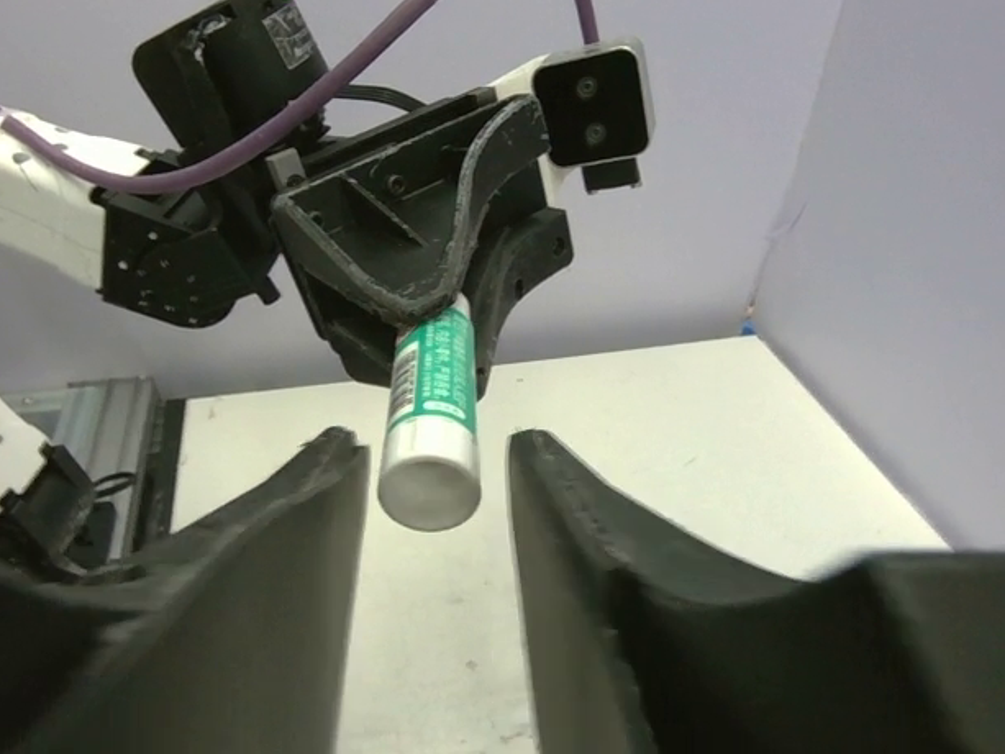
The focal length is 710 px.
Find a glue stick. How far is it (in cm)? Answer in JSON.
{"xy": [427, 482], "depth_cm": 13.0}
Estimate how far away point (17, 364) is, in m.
0.77
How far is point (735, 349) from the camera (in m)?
0.88
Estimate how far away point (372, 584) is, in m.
0.61
